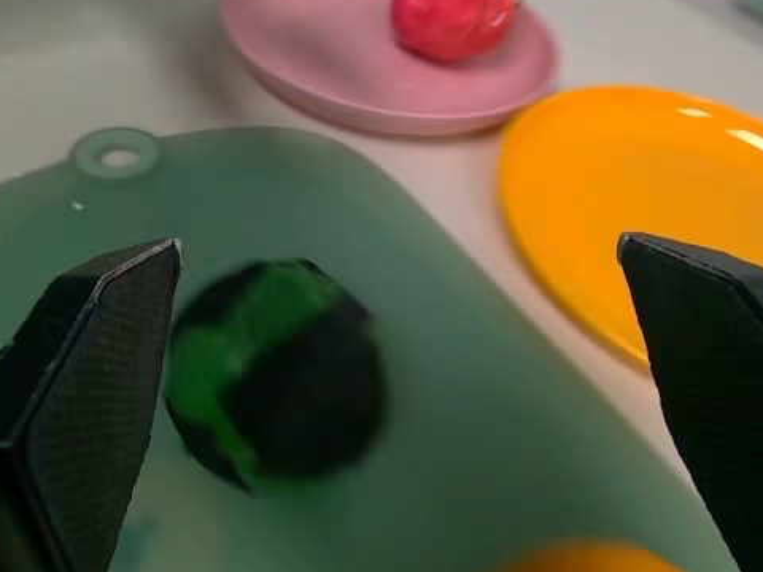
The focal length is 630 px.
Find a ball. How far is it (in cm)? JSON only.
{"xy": [275, 371], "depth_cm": 16.2}
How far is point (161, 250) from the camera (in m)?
0.096
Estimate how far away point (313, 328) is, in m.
0.169
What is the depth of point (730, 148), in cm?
33.6
